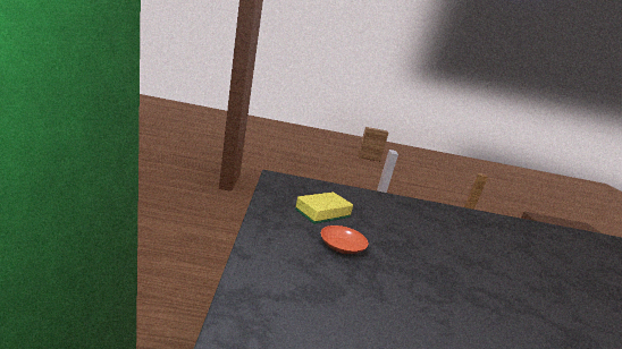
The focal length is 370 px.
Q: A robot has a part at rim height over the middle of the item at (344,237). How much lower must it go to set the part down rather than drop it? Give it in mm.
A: 17
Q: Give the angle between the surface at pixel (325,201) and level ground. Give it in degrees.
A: 0
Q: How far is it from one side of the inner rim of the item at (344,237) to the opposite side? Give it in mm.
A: 87
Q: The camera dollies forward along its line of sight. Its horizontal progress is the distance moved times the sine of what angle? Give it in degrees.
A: 71
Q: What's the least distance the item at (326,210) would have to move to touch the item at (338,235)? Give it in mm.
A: 47
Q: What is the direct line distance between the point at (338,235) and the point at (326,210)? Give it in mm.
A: 68
